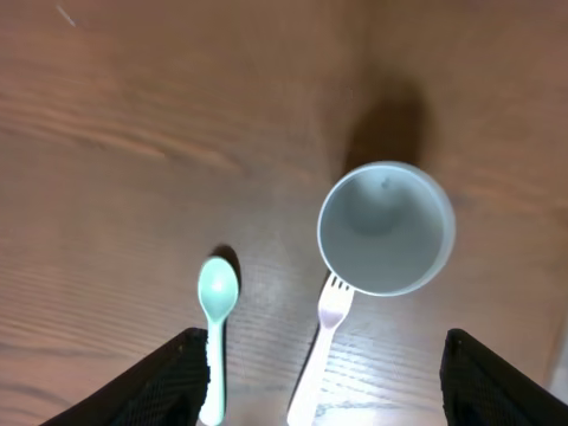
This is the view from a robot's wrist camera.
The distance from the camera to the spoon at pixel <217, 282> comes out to 31.5 cm.
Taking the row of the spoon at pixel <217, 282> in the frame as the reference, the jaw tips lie below it.
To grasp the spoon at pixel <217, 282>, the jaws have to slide left.
